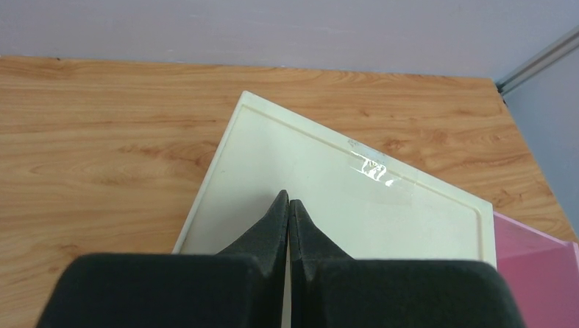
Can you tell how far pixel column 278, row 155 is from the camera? 16.0 cm
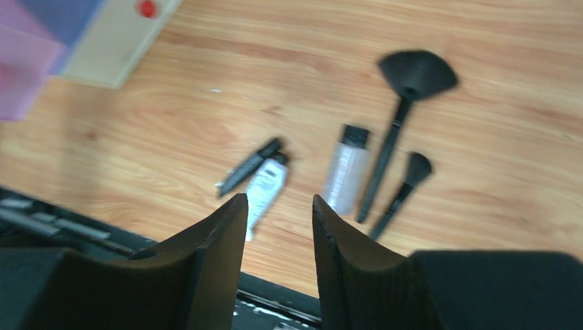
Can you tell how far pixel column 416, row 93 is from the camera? 29.8 cm
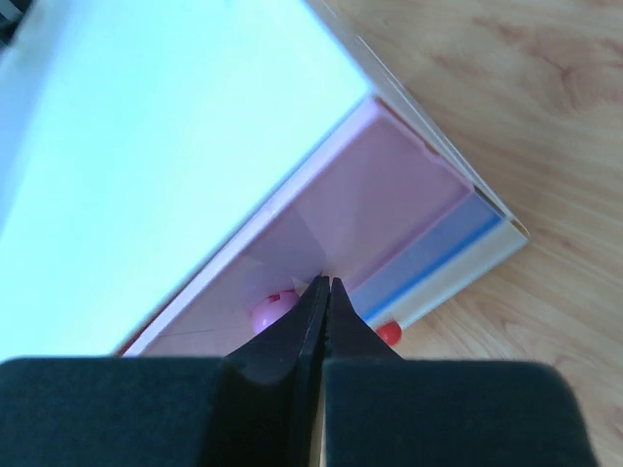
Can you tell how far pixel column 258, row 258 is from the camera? 12.4 cm
